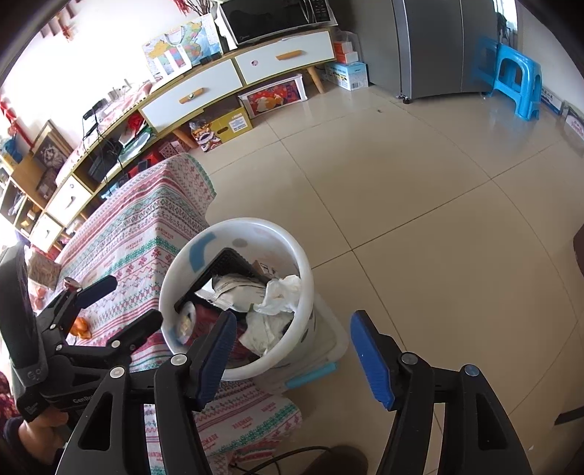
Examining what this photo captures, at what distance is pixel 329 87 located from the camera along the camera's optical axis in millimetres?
1111

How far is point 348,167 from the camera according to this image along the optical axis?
2.309ft

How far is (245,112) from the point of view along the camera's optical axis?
94.2cm

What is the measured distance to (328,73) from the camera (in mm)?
1107

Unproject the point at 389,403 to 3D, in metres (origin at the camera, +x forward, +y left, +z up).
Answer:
(0.056, -0.033, -0.055)

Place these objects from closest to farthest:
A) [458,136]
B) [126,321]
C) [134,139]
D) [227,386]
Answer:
1. [126,321]
2. [227,386]
3. [458,136]
4. [134,139]

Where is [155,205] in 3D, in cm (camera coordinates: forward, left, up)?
(34.8, 24.1, 6.2)

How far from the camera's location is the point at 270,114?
1053 millimetres

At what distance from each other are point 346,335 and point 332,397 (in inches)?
6.97

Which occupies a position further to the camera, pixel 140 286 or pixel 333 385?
pixel 333 385

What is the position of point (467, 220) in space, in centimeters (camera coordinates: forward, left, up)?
(49.9, -49.2, 5.9)

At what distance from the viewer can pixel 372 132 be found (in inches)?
30.78

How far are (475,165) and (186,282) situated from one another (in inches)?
35.95

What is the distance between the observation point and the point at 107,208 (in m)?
0.415

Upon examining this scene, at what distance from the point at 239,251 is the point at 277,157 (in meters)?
0.604

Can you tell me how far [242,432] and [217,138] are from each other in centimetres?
109.9

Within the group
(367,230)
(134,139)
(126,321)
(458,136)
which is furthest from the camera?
(134,139)

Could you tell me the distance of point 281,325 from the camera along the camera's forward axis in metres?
0.235

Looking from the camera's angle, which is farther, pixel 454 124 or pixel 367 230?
pixel 454 124

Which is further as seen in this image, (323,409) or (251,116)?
(251,116)

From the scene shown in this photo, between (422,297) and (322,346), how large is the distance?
0.275 m

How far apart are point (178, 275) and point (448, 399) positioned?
295 millimetres

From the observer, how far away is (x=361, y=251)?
54.0 cm
